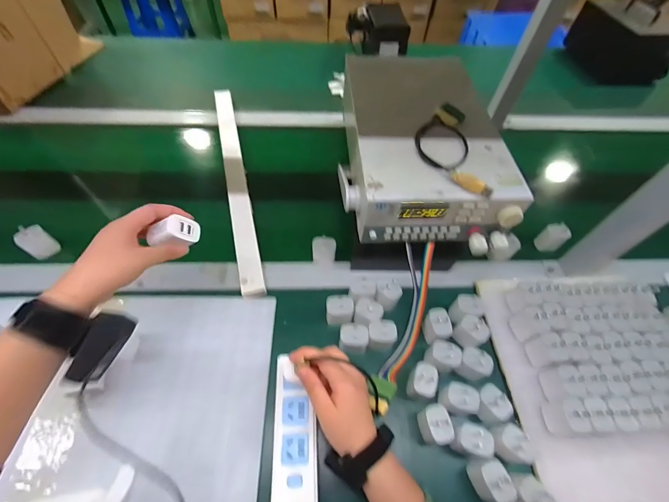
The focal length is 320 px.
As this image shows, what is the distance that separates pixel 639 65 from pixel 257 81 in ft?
3.75

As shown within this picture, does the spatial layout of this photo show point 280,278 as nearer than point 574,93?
Yes

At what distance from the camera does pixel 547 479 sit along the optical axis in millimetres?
405

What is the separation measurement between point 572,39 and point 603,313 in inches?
41.16

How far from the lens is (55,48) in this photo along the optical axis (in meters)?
0.82

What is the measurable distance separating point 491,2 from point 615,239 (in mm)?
1815

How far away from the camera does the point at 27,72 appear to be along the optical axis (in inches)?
30.24

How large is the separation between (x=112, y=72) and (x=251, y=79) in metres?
0.40

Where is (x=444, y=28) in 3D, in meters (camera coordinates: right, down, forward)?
(0.671, -1.360, 1.941)

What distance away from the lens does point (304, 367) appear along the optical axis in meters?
0.37

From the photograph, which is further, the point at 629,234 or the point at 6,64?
the point at 6,64

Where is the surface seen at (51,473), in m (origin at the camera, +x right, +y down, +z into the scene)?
(-0.344, 0.271, 0.385)

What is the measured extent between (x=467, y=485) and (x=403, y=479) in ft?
0.40

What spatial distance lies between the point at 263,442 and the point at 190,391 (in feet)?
0.41

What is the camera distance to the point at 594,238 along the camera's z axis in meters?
0.51

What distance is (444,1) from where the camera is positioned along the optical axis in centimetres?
180.3

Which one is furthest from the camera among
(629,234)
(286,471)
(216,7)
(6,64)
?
(216,7)

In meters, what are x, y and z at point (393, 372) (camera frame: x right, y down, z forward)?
(0.086, 0.178, 0.465)

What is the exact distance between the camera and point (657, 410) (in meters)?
0.39

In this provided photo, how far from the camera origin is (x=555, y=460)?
415 millimetres

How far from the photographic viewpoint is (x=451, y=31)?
6.379ft

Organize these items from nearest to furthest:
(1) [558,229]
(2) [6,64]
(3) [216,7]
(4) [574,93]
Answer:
(1) [558,229]
(2) [6,64]
(4) [574,93]
(3) [216,7]
